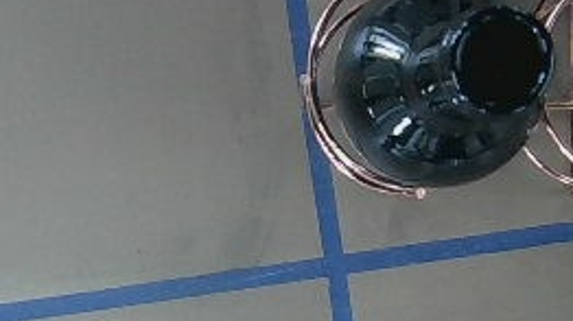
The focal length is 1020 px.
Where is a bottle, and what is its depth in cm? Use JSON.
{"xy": [425, 97], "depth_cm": 31.6}
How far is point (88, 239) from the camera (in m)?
0.51
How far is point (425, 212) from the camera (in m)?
0.51
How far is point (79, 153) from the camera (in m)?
0.50
